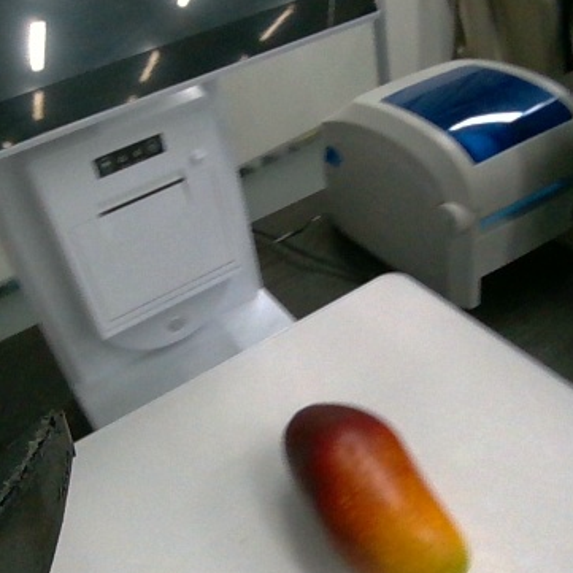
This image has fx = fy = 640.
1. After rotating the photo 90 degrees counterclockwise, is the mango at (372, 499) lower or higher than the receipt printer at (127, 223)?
higher
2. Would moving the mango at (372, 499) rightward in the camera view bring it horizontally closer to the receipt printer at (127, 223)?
no
